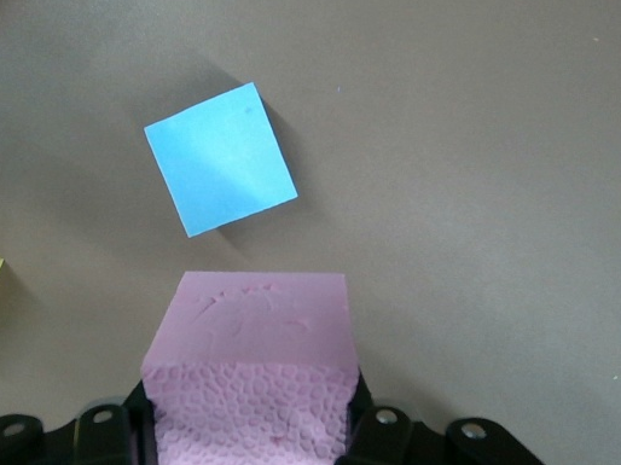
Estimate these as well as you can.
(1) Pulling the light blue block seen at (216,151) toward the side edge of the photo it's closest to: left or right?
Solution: Left.
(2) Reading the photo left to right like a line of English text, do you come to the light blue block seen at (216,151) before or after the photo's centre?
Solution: Before.
